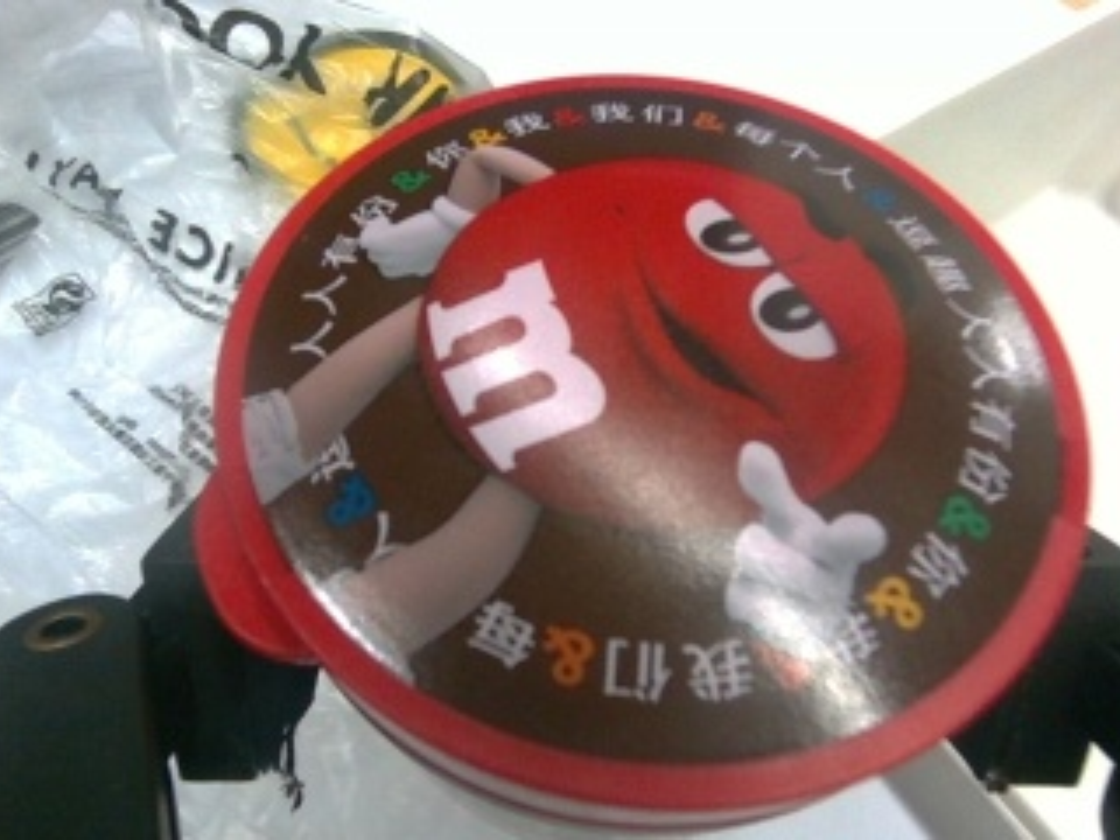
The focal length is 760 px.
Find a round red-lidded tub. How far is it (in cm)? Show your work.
Pixel: (645, 505)
Edges: (219, 401), (1081, 505)
Apparent size = √((1081 - 219)² + (505 - 401)²) = 868 px
Physical size ≈ 5.5 cm
Distance = focal length × physical size / apparent size = 760 × 5.5 / 868 = 4.8 cm
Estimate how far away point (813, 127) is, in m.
0.062
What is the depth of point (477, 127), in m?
0.062
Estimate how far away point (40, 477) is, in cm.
20.6
